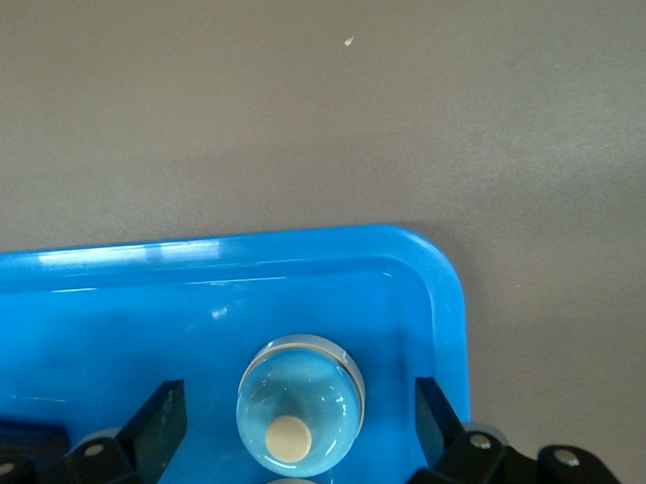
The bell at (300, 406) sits 6.6 in from the camera.
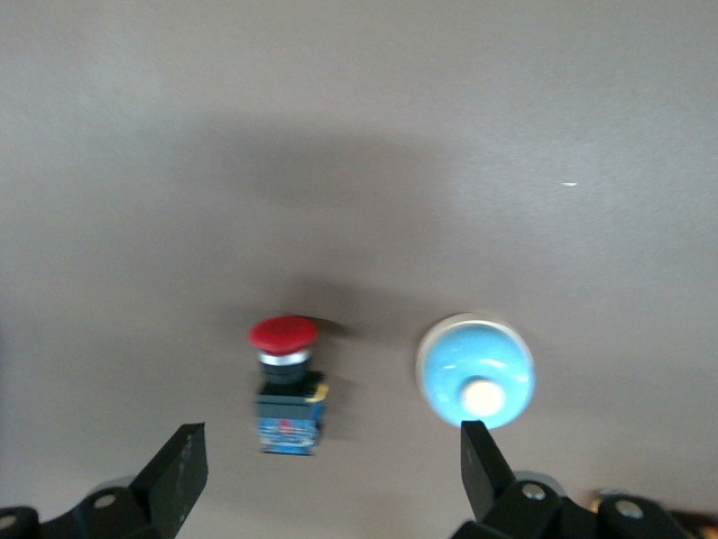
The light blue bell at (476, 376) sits 8.8 in from the camera.
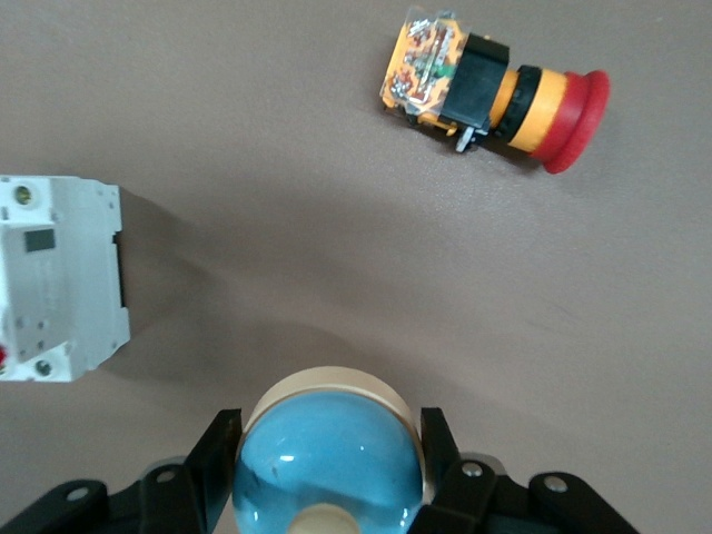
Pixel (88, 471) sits 8.5 in from the camera.
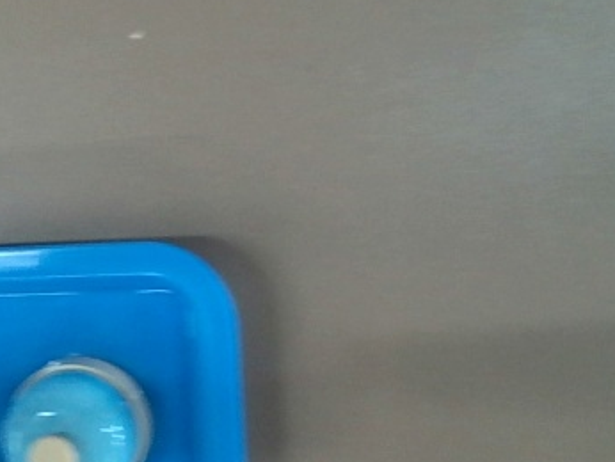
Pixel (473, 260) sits 12.0 in from the camera.
